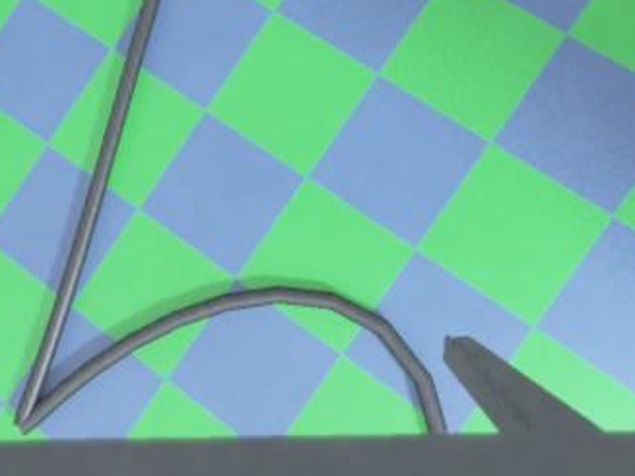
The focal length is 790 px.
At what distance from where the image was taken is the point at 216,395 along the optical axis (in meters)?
0.289

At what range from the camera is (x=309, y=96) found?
0.956 feet

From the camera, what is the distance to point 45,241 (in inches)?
11.46

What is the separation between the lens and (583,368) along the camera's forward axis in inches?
11.34

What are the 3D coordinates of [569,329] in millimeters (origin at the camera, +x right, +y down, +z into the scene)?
(81, 29, 288)

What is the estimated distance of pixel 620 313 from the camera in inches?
11.35

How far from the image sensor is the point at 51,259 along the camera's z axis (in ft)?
0.954

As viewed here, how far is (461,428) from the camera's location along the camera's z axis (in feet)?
0.944

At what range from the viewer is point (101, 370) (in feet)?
0.933

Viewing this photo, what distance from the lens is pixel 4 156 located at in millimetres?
292
